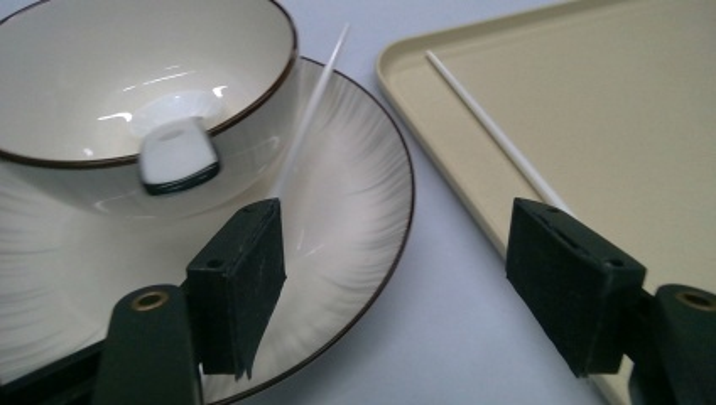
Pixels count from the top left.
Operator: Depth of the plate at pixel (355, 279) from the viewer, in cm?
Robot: Close to 14.6 centimeters.
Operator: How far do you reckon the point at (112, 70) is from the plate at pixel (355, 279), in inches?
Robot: Close to 5.6 inches.
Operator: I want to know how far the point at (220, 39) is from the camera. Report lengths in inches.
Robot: About 6.9 inches from the camera.
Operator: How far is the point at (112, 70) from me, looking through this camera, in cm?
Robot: Estimated at 16.3 centimeters.
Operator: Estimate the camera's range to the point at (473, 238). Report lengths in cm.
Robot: I'd estimate 17.4 centimeters.
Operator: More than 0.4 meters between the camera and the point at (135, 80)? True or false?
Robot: False
